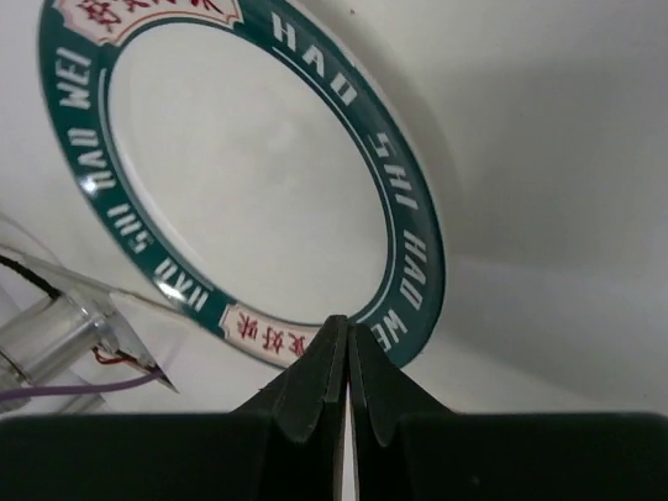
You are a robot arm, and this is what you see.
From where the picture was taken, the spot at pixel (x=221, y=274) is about 0.254 metres away.
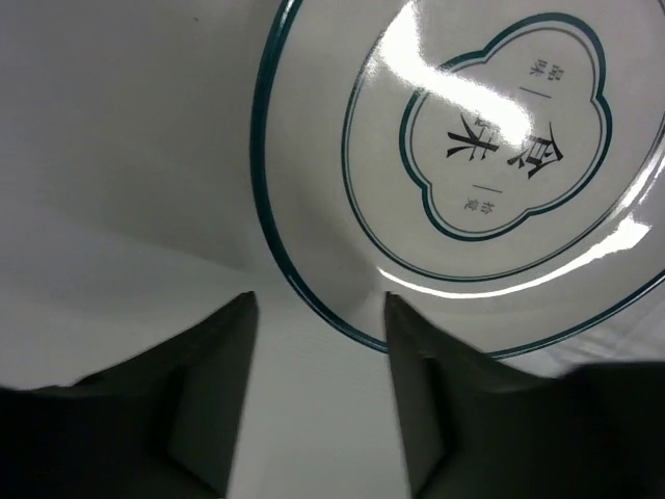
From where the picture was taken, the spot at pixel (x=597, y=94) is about 0.135 metres away.
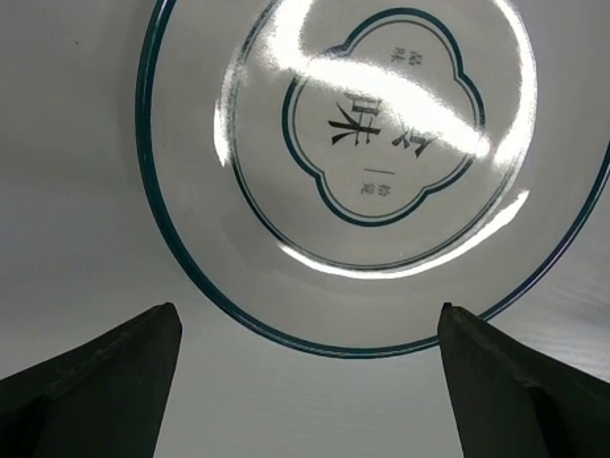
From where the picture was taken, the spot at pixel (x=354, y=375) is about 0.233 metres away.
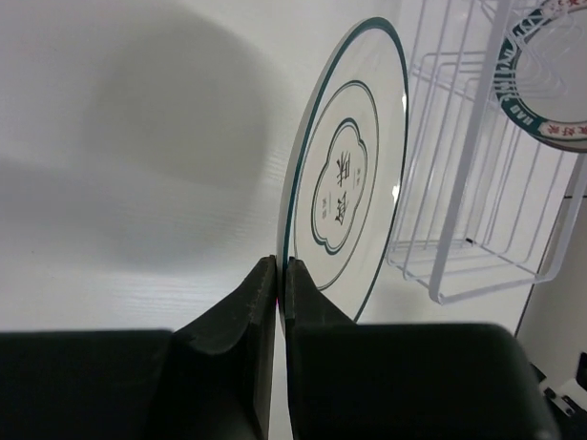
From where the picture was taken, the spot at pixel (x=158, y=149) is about 0.260 metres away.
